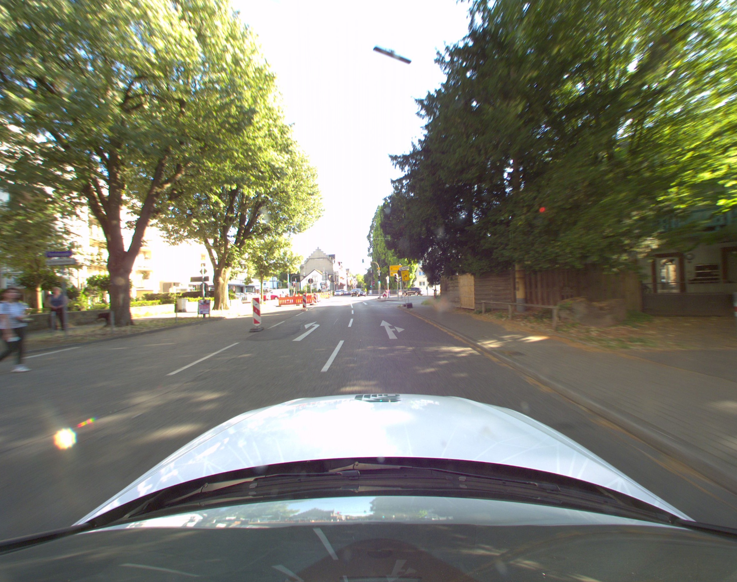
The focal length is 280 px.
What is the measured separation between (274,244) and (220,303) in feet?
37.6

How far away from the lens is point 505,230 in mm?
9409

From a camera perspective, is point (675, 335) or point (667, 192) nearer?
point (675, 335)

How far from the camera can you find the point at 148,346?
25.3 feet

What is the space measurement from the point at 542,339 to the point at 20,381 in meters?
10.2

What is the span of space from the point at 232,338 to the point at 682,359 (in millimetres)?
10252

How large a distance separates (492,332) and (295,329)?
21.4 feet

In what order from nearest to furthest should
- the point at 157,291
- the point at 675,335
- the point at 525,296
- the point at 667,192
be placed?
1. the point at 675,335
2. the point at 667,192
3. the point at 525,296
4. the point at 157,291

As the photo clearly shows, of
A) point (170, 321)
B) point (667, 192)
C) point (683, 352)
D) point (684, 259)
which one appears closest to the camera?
point (683, 352)

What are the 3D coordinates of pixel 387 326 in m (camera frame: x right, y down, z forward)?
(0.51, 1.38, 10.36)

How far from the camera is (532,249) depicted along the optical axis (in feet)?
25.8

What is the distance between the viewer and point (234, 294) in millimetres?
33065

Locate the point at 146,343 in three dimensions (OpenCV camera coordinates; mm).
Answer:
(-6865, 1606, 8315)

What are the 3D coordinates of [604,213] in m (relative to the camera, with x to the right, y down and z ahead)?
(5.55, -1.80, 6.62)

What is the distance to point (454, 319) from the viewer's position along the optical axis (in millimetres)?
11035

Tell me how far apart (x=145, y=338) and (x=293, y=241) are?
952 inches

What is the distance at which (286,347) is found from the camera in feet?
23.0

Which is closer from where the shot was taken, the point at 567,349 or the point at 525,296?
the point at 567,349

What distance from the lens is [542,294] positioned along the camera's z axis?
1089 cm

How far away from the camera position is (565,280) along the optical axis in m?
10.4

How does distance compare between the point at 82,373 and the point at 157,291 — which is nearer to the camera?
the point at 82,373

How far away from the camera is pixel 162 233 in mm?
24286

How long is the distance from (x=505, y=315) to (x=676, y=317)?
4505mm
